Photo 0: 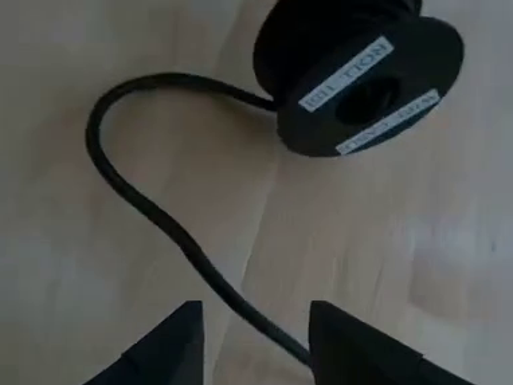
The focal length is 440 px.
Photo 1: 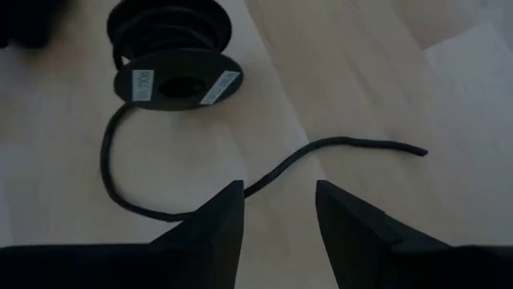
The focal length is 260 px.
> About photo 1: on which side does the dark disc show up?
Left.
